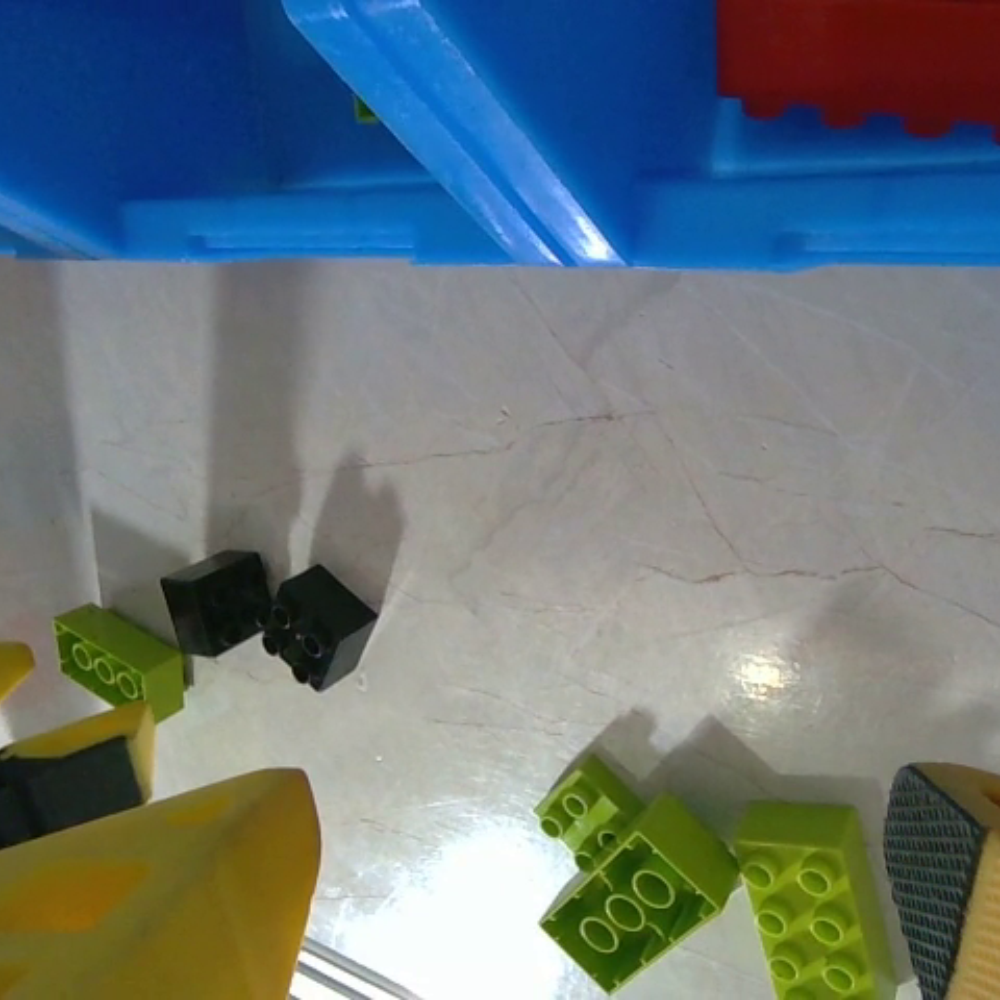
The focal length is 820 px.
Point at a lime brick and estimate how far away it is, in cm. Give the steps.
Position in the image: (805, 869)
Edge pixels: (754, 917), (874, 888)
Apparent size = sqrt((874 - 754)^2 + (917 - 888)^2) = 123 px
Actual size ≈ 3.5 cm
Distance from the camera = focal length * actual size / apparent size = 820 * 3.5 / 123 = 23.3 cm
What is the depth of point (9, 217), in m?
0.209
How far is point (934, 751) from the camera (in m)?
0.216
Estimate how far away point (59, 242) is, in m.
0.221
